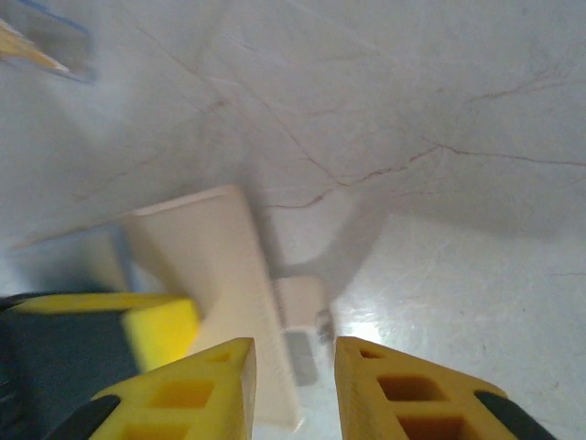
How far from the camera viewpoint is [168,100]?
5.92 inches

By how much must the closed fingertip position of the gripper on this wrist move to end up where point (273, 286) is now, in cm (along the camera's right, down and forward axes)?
(-0.8, -0.7, 6.1)

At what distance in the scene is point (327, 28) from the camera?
0.397 feet

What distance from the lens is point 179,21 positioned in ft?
0.46

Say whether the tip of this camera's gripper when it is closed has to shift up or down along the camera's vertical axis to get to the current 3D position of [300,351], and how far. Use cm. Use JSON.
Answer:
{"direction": "down", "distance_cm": 2.2}

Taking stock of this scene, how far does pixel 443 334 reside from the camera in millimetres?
132

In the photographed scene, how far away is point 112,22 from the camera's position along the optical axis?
151mm

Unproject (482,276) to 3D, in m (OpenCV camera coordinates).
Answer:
(0.066, 0.019, 0.123)

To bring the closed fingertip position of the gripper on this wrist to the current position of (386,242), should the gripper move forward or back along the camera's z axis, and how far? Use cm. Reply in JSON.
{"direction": "forward", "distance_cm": 3.9}

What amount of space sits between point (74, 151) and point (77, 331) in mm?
101

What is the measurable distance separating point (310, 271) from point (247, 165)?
0.05 metres

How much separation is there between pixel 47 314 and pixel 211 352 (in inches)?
2.57

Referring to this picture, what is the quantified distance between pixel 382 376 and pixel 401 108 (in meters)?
0.09

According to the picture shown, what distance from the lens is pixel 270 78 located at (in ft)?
0.43

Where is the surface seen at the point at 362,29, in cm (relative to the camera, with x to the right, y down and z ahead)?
(2.4, -6.3, 11.7)

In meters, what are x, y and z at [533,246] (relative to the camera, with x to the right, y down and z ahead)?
(0.079, 0.008, 0.115)

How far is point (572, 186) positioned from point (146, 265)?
174mm

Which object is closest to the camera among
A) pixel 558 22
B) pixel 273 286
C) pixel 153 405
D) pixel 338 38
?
pixel 153 405

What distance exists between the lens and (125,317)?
0.12 m

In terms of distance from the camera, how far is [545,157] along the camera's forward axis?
0.11 meters

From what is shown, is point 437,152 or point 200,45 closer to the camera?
point 437,152

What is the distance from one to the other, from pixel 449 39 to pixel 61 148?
17.9 cm

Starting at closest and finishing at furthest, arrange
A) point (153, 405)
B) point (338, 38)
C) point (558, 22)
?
point (153, 405), point (558, 22), point (338, 38)

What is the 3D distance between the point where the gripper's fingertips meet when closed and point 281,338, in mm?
69

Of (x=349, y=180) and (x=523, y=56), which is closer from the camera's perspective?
(x=523, y=56)

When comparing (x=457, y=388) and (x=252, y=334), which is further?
(x=252, y=334)

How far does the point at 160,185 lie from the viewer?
16.3cm
